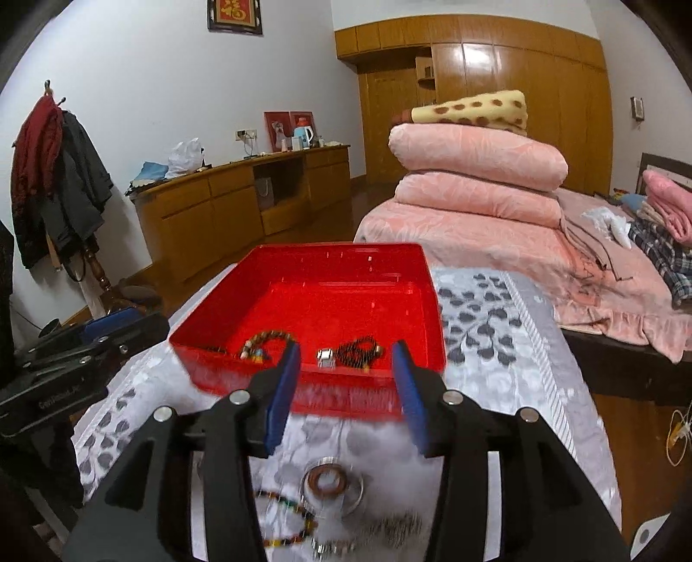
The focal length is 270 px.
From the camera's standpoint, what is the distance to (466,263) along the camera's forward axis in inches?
27.51

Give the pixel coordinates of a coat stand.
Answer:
[56, 182]

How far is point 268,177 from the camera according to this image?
1.891m

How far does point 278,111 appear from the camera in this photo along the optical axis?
2243mm

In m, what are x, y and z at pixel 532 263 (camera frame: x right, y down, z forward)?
(0.503, -0.057, 0.595)

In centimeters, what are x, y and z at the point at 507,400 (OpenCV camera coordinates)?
(15.0, 10.9, 19.8)

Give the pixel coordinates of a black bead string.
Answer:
(358, 348)

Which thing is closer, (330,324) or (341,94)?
(330,324)

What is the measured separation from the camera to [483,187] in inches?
30.11

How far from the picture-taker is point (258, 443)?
0.062m

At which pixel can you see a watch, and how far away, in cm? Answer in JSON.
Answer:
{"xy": [325, 356], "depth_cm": 27.0}

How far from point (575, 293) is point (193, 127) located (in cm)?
246.0

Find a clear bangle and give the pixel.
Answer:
(330,481)

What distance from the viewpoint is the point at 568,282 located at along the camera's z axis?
55.1cm

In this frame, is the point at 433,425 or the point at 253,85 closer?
the point at 433,425

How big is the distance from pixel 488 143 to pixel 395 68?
133.65 inches

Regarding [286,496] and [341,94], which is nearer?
[286,496]

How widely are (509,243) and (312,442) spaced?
0.721 meters

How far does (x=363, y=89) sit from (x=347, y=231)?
285.9 centimetres

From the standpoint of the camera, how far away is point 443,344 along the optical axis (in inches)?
7.38

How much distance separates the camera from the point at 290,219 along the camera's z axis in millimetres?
2080

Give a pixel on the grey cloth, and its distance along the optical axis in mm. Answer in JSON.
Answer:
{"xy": [488, 341], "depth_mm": 269}

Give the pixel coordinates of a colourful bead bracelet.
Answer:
(285, 519)
